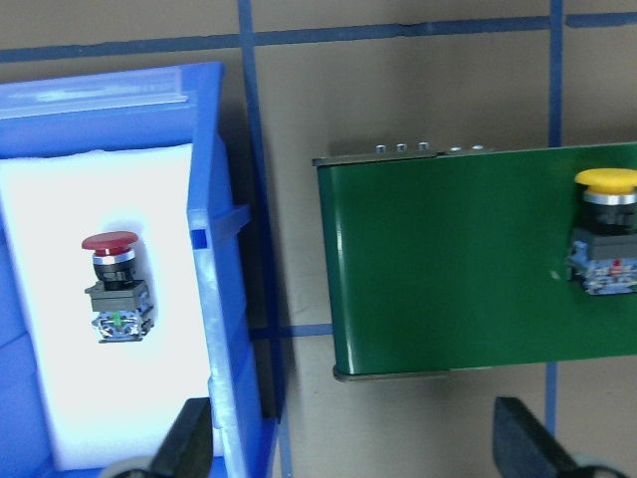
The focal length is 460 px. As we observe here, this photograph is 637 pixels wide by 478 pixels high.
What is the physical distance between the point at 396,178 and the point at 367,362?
0.131m

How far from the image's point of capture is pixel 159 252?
1.186ft

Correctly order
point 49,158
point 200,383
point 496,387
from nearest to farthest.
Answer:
point 49,158, point 200,383, point 496,387

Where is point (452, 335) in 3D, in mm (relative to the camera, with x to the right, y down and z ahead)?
(92, 66, 325)

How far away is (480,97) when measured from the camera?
36.3 cm

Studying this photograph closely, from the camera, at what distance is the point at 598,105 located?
0.364 meters

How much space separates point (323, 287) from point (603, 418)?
28.0 cm

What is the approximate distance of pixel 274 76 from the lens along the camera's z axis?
359 millimetres

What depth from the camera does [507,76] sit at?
360mm

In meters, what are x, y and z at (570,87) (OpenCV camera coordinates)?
(0.196, -0.121, 0.362)

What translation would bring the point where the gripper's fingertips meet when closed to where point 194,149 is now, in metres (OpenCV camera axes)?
(-0.086, -0.110, 0.108)

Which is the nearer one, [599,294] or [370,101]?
[599,294]

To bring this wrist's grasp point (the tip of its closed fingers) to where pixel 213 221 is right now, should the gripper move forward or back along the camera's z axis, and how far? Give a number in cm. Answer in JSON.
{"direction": "forward", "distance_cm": 9.8}

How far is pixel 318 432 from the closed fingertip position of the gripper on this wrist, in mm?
279

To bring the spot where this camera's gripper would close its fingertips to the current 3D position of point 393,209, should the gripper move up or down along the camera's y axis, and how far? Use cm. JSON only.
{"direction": "up", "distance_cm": 7.8}

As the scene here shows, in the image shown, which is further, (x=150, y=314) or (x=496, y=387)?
(x=496, y=387)

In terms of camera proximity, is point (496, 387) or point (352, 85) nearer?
point (352, 85)

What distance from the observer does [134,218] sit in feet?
1.169

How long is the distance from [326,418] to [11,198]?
314 millimetres

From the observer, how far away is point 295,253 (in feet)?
1.260

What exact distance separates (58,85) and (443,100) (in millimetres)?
278

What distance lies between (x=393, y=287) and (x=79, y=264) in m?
0.245

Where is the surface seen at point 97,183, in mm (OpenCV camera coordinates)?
(-170, -43, 351)

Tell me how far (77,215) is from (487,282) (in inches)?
12.17

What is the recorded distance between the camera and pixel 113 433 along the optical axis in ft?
1.272

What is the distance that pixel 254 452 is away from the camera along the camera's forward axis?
0.340 m

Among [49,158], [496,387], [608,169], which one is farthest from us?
[496,387]
